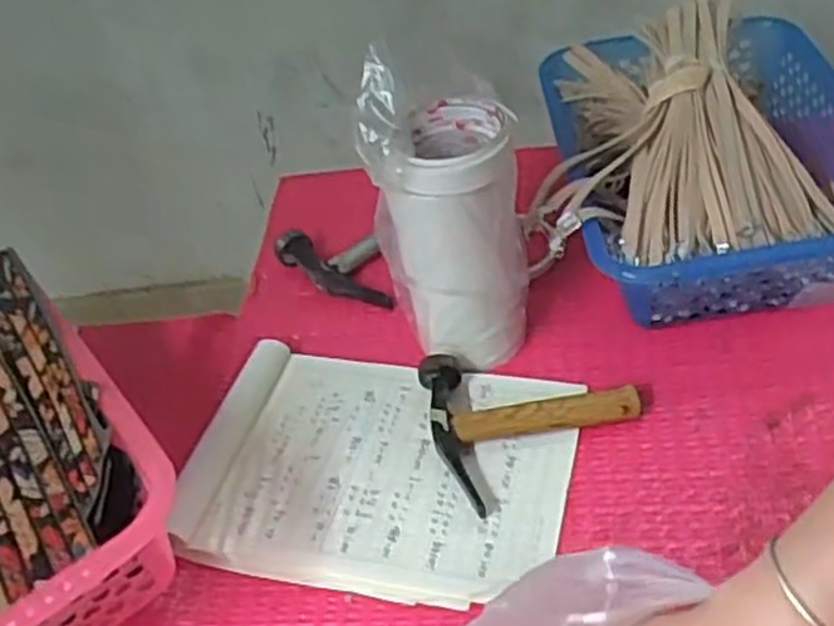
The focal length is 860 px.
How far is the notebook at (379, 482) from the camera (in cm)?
63.0
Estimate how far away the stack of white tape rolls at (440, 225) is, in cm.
65.4
